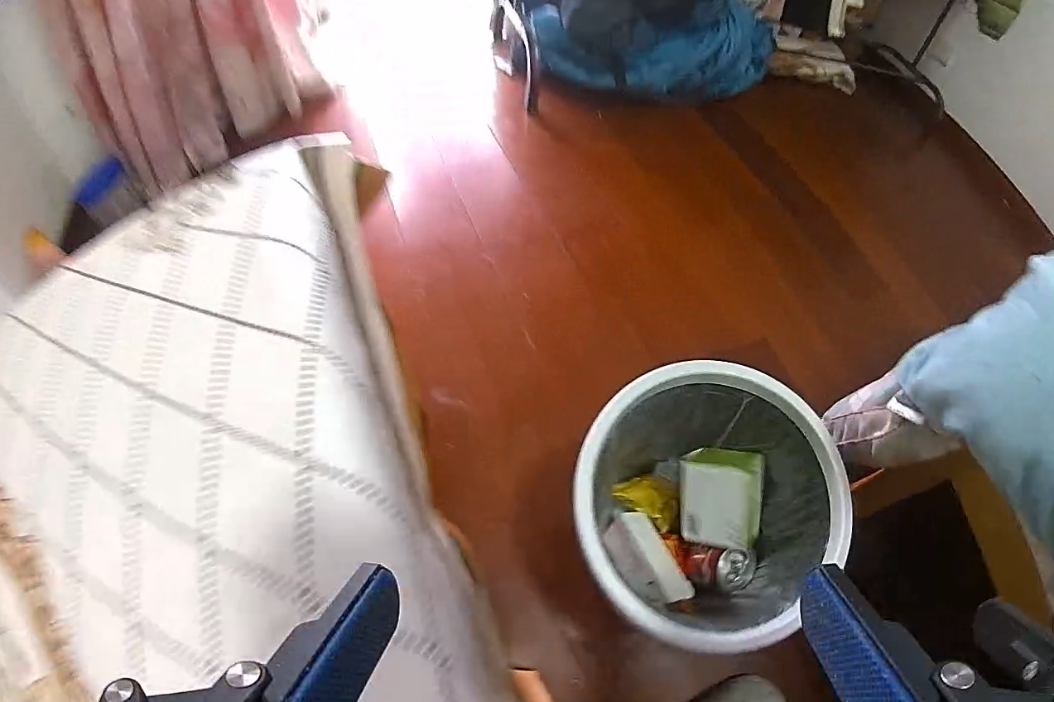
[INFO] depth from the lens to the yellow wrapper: 56.9 cm
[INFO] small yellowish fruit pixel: Small yellowish fruit not visible
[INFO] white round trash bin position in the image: [594, 473]
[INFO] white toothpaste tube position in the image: White toothpaste tube not visible
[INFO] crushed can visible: YES
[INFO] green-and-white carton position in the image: [722, 497]
